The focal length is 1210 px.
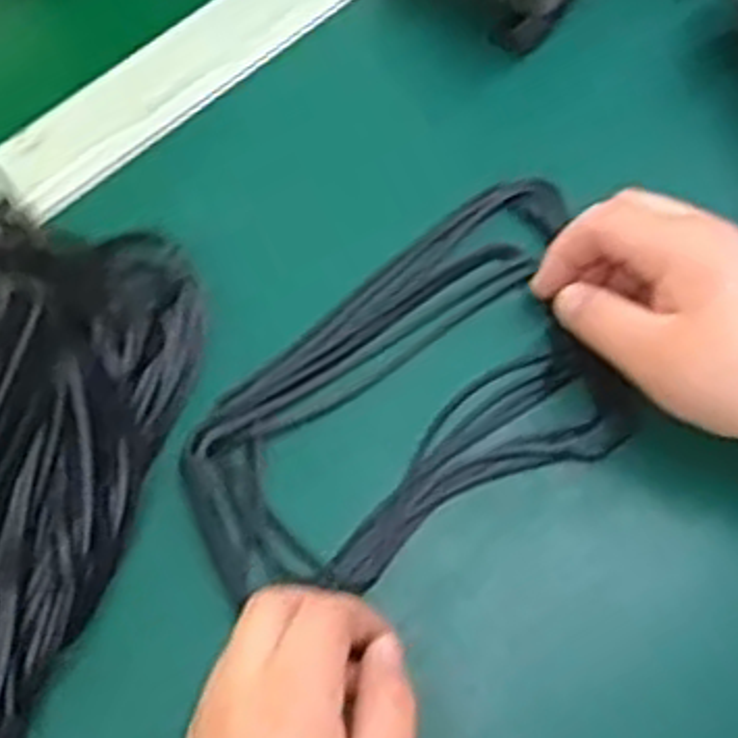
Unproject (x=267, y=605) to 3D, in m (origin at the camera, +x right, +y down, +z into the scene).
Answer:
(-0.035, 0.082, 0.415)

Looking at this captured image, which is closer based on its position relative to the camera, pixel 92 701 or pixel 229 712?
pixel 229 712

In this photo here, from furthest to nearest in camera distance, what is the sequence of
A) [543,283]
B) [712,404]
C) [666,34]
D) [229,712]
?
[666,34], [543,283], [712,404], [229,712]

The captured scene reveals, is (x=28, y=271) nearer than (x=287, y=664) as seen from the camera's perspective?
No

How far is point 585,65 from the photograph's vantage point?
569 millimetres

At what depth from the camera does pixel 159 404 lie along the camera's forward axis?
47.4 centimetres

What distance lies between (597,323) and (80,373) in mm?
196

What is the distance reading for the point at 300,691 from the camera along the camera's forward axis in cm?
38.2

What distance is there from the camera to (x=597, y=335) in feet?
1.502

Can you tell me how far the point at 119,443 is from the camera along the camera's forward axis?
17.98 inches

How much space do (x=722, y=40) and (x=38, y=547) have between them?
0.371 meters

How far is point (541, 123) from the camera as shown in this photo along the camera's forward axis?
1.898 feet

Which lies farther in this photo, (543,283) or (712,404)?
(543,283)

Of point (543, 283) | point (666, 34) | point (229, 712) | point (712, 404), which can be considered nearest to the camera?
point (229, 712)

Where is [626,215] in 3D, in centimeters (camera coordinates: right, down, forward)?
(10.0, -5.9, 46.5)

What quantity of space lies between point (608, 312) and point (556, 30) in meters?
0.176

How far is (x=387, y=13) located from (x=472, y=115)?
0.062 metres

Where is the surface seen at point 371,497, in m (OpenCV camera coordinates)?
(0.001, 0.051, 0.478)

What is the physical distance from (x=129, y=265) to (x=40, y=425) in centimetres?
7.9

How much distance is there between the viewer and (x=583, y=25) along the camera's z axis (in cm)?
56.3

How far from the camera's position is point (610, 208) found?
472 mm

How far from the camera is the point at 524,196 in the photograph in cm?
52.5

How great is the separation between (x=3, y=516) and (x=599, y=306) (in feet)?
0.768
